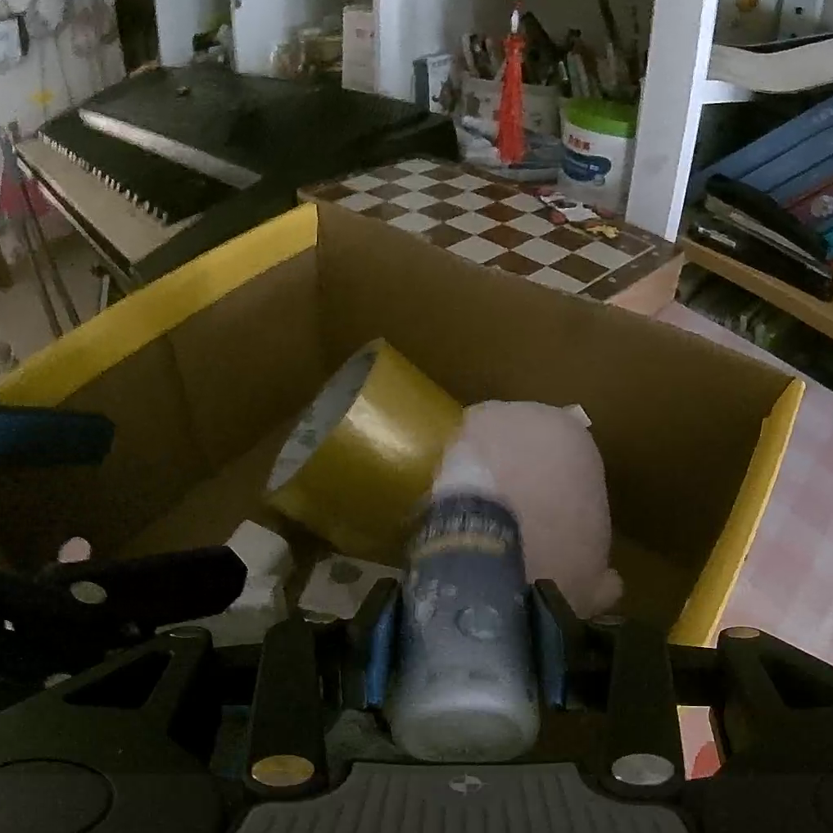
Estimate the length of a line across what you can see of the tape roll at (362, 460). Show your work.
Physical size ≈ 7.7 cm
Edges: (319, 537), (415, 367)
Size in pixels = √((415 − 319)² + (537 − 367)²) = 195 px
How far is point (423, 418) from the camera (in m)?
0.22
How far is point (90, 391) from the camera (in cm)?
21.3
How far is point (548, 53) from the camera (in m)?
0.59
